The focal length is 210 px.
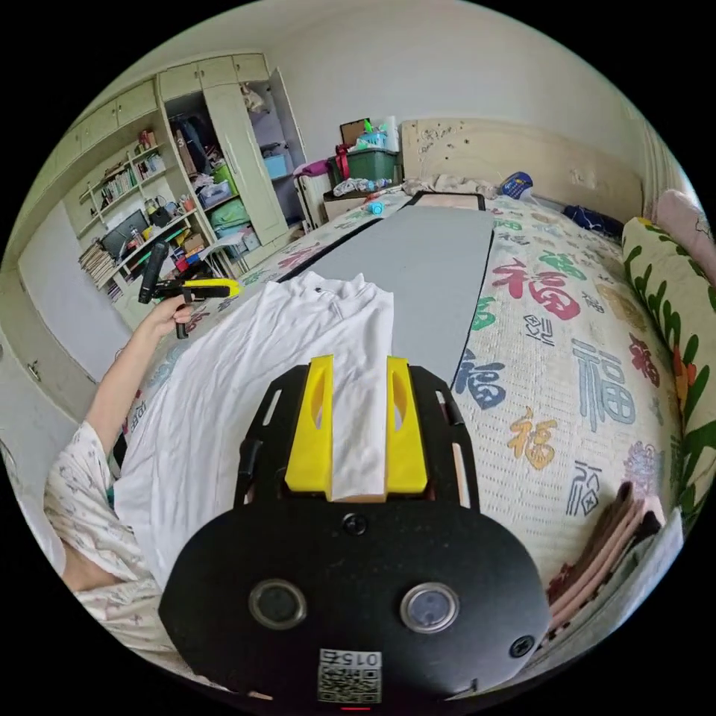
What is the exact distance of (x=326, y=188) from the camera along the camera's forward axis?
2.038 metres

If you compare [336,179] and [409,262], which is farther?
[336,179]

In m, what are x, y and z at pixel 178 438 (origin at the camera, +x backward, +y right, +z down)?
(-0.327, -0.374, 0.160)

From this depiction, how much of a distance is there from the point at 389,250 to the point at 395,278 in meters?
0.212

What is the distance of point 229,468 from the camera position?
0.278 meters

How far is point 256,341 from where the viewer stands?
18.59 inches

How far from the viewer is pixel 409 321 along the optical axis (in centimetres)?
41.5

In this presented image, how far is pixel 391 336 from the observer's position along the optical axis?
383mm

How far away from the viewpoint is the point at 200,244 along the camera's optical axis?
6.554 feet

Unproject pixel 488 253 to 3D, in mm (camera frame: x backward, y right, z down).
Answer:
(-559, 430, -352)

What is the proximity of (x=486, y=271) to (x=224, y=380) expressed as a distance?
2.366 feet

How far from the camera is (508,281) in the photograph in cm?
44.9

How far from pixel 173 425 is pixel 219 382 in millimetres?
159

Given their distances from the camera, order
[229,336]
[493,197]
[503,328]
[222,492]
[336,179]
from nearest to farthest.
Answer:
[222,492] < [503,328] < [229,336] < [493,197] < [336,179]

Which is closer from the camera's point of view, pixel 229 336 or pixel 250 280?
pixel 229 336

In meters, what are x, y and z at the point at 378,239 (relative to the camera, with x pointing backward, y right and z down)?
(-0.758, 0.085, -0.486)

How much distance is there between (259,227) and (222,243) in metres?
0.889

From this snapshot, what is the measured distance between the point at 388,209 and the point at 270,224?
2261 mm

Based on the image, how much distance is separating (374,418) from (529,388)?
0.265 metres

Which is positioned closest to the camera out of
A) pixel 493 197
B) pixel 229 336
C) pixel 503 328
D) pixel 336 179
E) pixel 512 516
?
pixel 512 516

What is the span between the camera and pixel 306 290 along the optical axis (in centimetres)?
54.8

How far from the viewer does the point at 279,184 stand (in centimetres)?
240.3

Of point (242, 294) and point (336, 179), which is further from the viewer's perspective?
point (336, 179)
